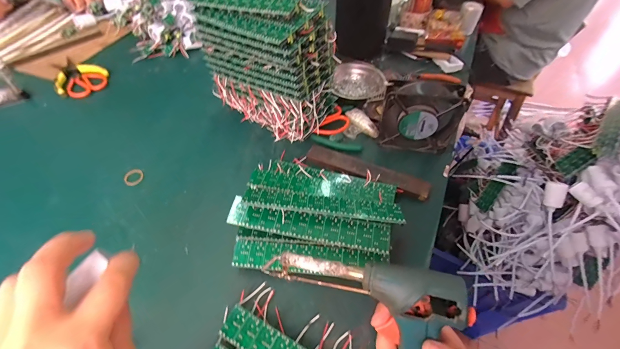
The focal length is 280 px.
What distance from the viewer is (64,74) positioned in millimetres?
647

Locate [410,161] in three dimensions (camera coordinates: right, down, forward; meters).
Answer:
(0.183, -0.024, 0.514)

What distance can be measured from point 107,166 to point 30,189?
11.4cm

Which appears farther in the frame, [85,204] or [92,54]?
[92,54]

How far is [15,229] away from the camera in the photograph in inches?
16.79

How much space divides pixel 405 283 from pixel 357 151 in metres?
0.31

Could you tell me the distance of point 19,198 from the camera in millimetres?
455

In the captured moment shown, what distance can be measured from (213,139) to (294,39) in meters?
0.25

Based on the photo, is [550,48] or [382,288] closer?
[382,288]

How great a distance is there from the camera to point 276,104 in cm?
47.7

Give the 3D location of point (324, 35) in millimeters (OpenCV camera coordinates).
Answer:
(22, -211, 428)

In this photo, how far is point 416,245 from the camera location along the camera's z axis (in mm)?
386

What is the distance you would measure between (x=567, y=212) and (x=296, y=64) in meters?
0.60

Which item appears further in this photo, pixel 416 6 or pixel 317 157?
pixel 416 6

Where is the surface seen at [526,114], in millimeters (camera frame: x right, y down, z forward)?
(1502, -414, 1961)

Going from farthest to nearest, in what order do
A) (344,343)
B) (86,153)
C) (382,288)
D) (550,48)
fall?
(550,48), (86,153), (344,343), (382,288)

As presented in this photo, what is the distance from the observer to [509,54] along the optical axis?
1.01 m

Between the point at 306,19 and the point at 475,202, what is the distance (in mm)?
556

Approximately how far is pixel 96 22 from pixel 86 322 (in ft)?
3.10

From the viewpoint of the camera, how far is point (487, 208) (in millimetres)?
670

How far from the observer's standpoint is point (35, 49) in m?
0.73

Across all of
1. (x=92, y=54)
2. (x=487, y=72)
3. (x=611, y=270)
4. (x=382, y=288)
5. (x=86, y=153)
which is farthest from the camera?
(x=487, y=72)

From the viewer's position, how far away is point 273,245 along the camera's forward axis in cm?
37.7
